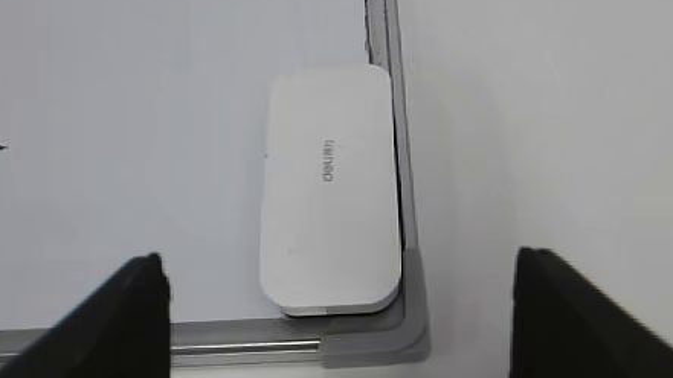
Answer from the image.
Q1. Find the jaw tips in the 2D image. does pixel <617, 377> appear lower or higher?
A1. lower

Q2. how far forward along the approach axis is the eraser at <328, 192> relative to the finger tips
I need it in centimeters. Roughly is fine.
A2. 21

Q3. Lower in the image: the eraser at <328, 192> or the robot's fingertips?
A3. the robot's fingertips

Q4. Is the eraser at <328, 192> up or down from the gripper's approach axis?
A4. down

